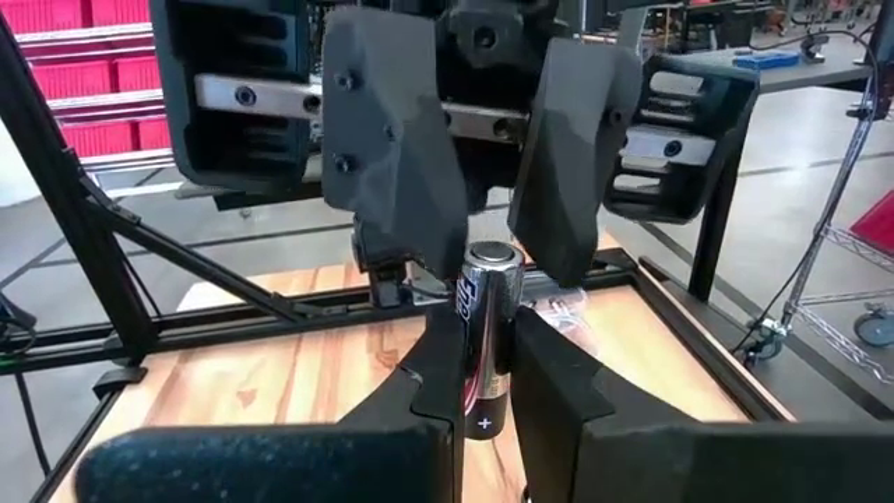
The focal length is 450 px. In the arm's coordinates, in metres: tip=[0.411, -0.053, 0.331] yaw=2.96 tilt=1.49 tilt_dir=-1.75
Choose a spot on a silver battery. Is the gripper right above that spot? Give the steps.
Silver battery: pixel (488, 329)
Spot straight below the gripper: (487, 327)
Error right in the image ~ 0.000 m
Error up in the image ~ -0.007 m
Image right, in the arm's axes = (cos(yaw), sin(yaw)) = (cos(2.96), sin(2.96)) = (-0.984, 0.181)
Image up, in the arm's axes = (-sin(yaw), cos(yaw)) = (-0.181, -0.984)
Move = error right * image right + error up * image up = 0.000 * (-0.984, 0.181) + (-0.007) * (-0.181, -0.984) = (0.001, 0.007) m
Goal = tip + move = (0.411, -0.053) + (0.001, 0.007) = (0.412, -0.046) m
Length of the move = sqrt(0.001**2 + 0.007**2) = 0.007 m
Lined up (within 0.02 m)? 0.007 < 0.02, so yes
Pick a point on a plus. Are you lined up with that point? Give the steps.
Plus: pixel (485, 407)
Spot straight below the gripper: (487, 327)
Error right in the image ~ -0.002 m
Error up in the image ~ -0.008 m
Image right, in the arm's axes = (cos(yaw), sin(yaw)) = (cos(2.96), sin(2.96)) = (-0.984, 0.181)
Image up, in the arm's axes = (-sin(yaw), cos(yaw)) = (-0.181, -0.984)
Move = error right * image right + error up * image up = -0.002 * (-0.984, 0.181) + (-0.008) * (-0.181, -0.984) = (0.003, 0.008) m
Goal = tip + move = (0.411, -0.053) + (0.003, 0.008) = (0.414, -0.045) m
Length of the move = sqrt(0.003**2 + 0.008**2) = 0.009 m
Lined up (within 0.02 m)? 0.009 < 0.02, so yes
